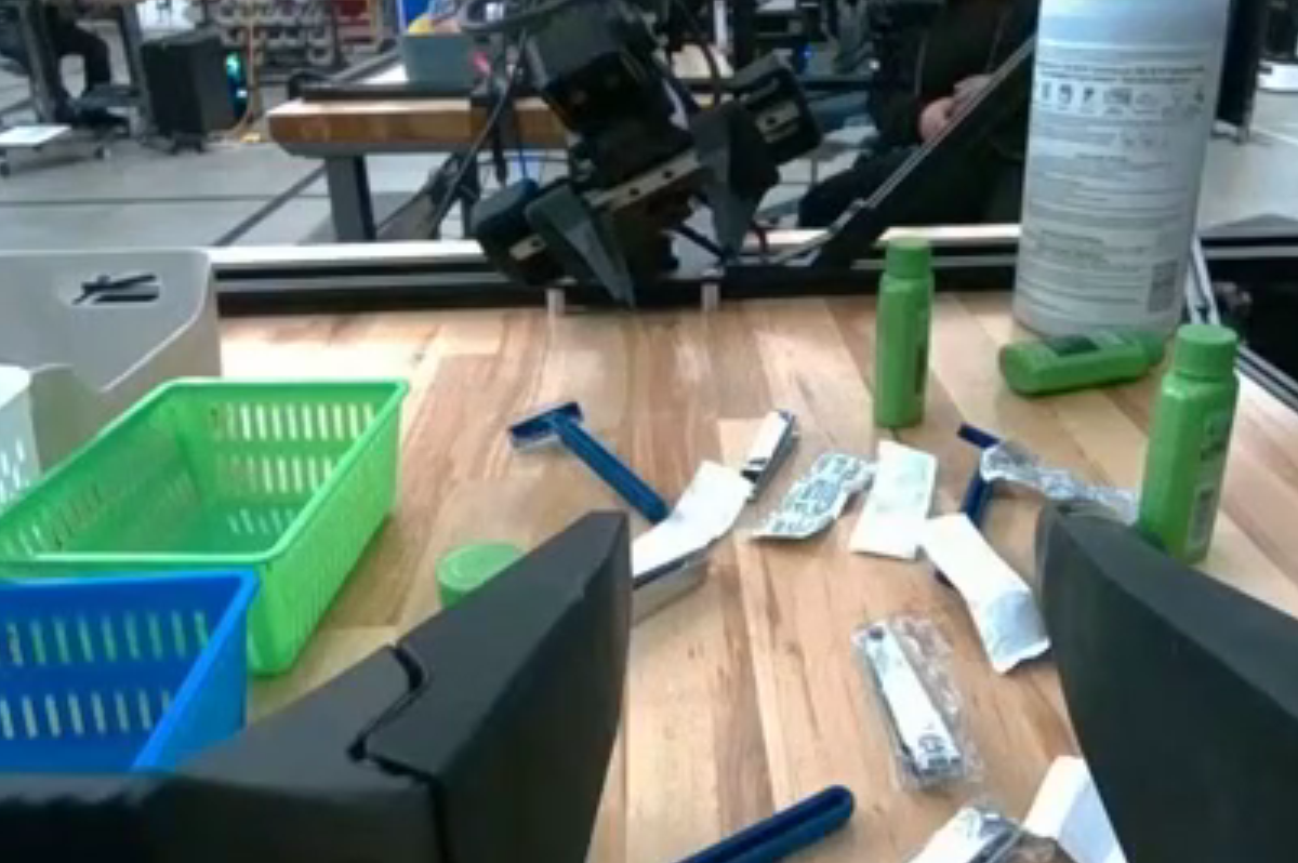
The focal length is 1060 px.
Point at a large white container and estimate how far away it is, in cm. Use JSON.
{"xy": [1130, 30], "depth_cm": 60.5}
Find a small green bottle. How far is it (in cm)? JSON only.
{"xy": [1195, 394], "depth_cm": 40.0}
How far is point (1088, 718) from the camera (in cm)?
9.7
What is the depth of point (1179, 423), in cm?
40.5
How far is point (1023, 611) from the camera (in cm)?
39.0
